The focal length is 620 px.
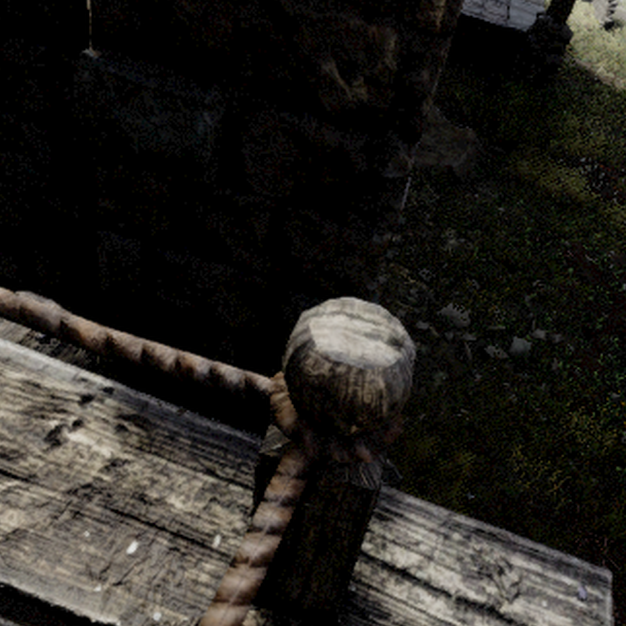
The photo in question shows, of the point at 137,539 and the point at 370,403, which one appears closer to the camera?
the point at 370,403

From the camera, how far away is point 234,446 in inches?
62.7

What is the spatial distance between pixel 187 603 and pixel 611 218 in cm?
667

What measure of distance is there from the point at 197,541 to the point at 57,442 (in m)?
0.39

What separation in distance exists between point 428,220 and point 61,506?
204 inches

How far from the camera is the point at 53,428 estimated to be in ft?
5.05

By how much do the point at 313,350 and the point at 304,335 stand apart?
0.11 ft

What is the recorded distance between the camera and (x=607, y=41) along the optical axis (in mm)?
14638

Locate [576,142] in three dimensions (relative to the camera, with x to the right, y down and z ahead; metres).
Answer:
(3.60, -2.33, 7.94)

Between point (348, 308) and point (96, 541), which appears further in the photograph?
point (96, 541)

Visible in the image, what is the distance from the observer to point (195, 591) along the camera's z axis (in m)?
1.38

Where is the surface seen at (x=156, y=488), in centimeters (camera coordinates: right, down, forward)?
(-34, 39, 150)

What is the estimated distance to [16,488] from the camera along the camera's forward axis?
1.44 m

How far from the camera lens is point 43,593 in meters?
1.32

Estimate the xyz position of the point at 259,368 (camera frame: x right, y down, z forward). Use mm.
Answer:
(-267, 286, 3470)

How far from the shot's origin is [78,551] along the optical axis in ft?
4.54

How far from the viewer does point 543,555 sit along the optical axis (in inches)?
61.1

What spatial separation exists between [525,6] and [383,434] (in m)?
12.9

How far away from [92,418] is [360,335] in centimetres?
94

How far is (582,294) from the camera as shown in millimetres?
5663
